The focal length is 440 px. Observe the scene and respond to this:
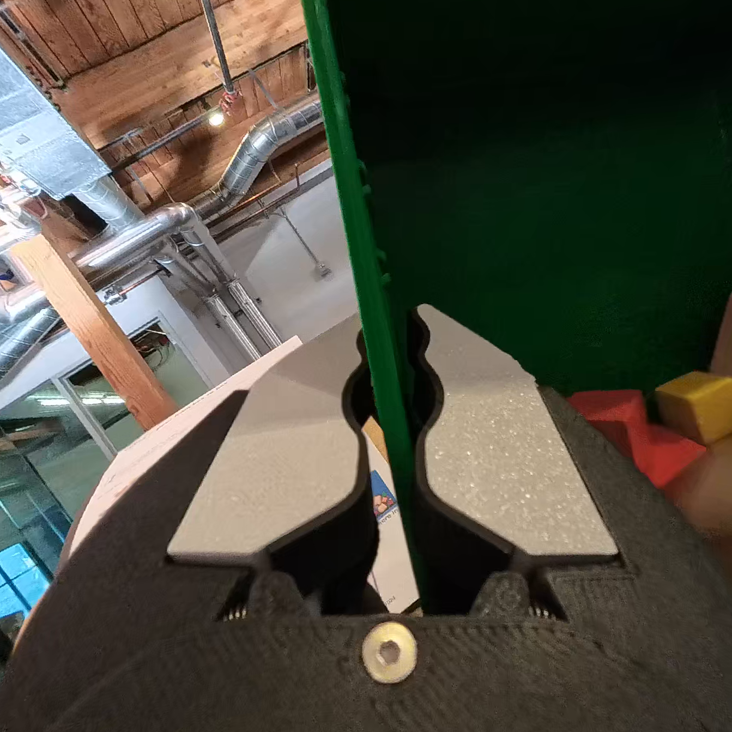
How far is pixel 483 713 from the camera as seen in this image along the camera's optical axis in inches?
1.79

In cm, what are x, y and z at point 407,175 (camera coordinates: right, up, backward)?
(1.9, 8.3, -18.4)

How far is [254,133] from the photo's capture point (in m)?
3.11

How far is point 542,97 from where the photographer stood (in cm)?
18.8

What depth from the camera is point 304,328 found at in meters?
4.66

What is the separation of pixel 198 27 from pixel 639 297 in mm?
3596

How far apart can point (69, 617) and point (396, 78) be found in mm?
197

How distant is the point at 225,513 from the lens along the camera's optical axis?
0.233 feet

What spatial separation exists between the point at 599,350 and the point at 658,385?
32 mm

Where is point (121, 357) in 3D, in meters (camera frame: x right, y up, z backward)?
(-1.373, 0.064, -2.586)

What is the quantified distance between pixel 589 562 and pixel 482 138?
180 mm

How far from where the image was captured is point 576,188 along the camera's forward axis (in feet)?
0.62

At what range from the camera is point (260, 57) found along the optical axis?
289.2cm

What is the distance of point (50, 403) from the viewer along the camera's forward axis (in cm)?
429.2

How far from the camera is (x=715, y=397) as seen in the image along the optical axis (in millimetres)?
156

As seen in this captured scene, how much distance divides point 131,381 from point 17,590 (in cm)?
386.8

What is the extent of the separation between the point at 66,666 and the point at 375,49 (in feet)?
0.63

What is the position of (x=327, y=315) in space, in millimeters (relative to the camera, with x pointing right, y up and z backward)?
(-391, 558, -4691)
